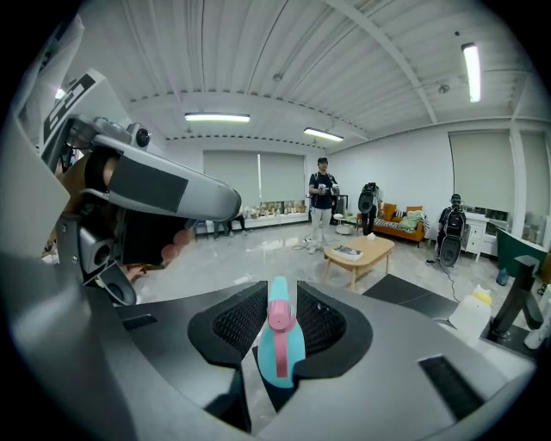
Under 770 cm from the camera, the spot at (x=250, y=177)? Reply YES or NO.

YES

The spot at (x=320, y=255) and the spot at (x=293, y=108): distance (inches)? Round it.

~111 in

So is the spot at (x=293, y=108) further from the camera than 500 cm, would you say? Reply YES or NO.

NO

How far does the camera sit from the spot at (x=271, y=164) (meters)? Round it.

~4.24 m

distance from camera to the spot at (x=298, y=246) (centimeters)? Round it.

~263 cm

